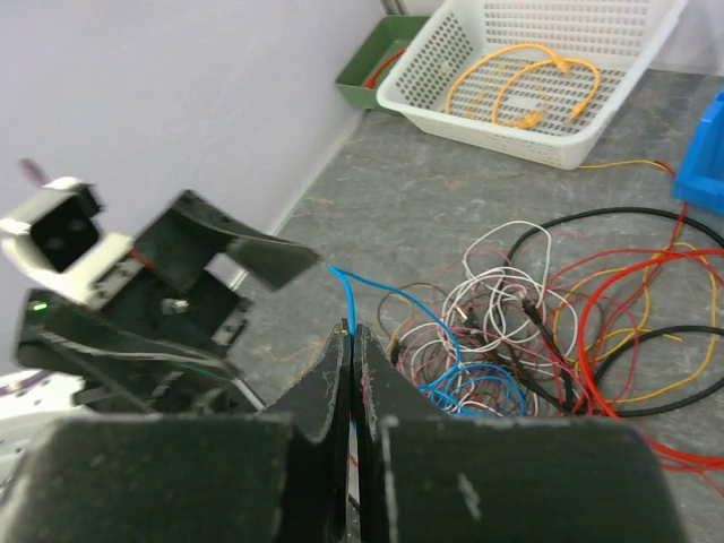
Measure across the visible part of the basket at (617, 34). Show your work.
Real span: about 35.2 cm
Opposite edges: (381, 84), (635, 84)
Span in the image = 635 - 381 = 254 px
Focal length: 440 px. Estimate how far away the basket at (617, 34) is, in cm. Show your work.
Distance = focal length * real span / span in the image = 440 * 35.2 / 254 = 61.0 cm
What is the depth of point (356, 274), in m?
0.688
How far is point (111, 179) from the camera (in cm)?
66.8
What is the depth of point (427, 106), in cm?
75.2
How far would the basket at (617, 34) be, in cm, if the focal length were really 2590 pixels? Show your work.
Distance = focal length * real span / span in the image = 2590 * 35.2 / 254 = 358.9 cm
